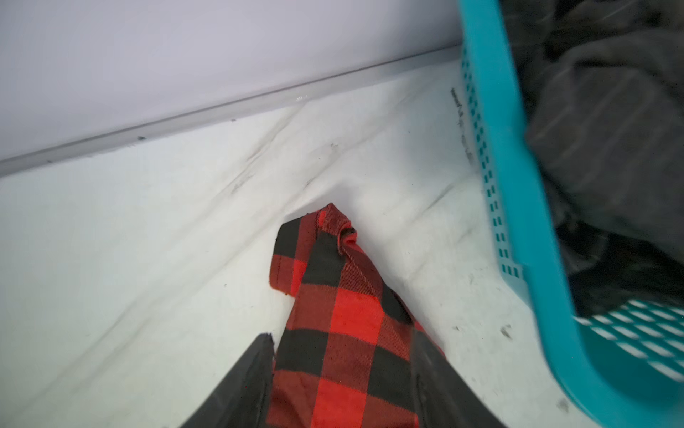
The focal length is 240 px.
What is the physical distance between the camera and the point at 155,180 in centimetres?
25.2

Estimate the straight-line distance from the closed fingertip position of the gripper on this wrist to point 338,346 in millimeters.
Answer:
114

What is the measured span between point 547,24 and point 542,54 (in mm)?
11

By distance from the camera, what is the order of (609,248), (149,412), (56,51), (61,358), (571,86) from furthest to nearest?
(61,358)
(149,412)
(56,51)
(609,248)
(571,86)

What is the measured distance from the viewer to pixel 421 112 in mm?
224

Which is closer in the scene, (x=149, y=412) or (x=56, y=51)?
(x=56, y=51)

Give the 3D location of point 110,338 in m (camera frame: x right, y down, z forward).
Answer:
(-0.220, 0.118, 0.231)

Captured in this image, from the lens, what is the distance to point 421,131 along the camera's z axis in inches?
8.69

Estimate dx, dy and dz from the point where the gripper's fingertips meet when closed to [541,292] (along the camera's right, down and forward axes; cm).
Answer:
(8.3, -1.9, 0.2)

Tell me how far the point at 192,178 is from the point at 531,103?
0.275 m

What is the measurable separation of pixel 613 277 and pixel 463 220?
0.090 metres

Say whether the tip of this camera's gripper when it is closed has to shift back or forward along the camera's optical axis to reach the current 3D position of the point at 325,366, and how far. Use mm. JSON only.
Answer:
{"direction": "forward", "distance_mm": 101}

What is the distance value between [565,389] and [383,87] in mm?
228

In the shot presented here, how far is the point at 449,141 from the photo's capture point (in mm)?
216

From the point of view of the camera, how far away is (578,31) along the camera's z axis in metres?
0.121

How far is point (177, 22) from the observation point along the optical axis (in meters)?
0.182

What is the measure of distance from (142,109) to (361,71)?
0.240m

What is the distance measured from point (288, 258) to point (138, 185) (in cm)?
18.9

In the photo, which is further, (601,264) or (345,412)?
(345,412)

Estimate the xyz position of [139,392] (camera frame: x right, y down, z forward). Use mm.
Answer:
(-182, 157, 219)

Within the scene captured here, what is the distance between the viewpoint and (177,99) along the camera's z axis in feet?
0.841

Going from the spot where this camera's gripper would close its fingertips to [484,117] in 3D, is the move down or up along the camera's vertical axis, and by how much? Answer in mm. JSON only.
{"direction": "up", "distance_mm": 89}

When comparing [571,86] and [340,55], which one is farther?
[340,55]

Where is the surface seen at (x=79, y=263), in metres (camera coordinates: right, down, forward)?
(-0.270, 0.054, 0.249)

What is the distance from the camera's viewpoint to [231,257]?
227 millimetres

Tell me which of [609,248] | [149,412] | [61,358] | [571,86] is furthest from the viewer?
[61,358]

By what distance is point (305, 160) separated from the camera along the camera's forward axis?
23.2 centimetres
